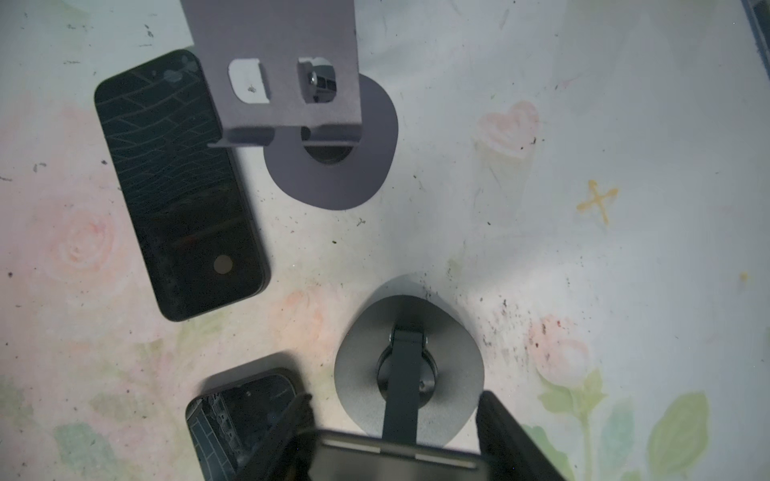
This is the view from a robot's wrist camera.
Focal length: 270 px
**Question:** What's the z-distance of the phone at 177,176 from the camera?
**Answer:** around 17 centimeters

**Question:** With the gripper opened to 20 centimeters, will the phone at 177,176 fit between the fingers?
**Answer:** yes

